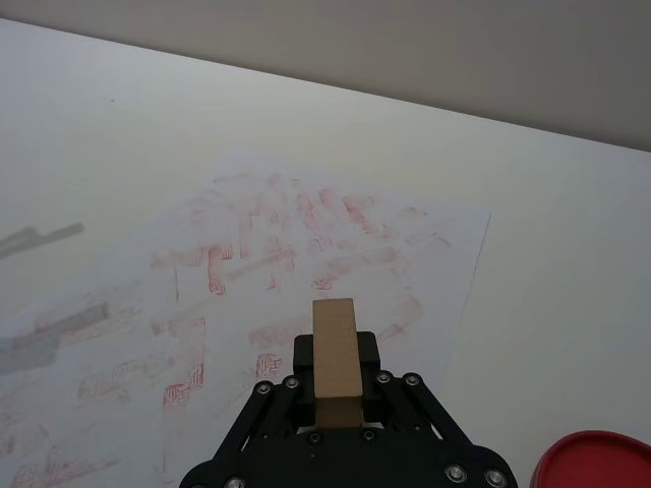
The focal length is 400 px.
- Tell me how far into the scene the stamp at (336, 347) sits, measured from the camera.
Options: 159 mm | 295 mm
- 159 mm
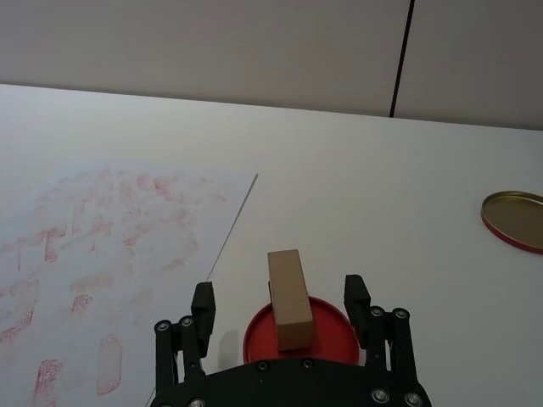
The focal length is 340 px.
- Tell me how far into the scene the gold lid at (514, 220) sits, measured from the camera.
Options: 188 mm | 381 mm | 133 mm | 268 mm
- 268 mm
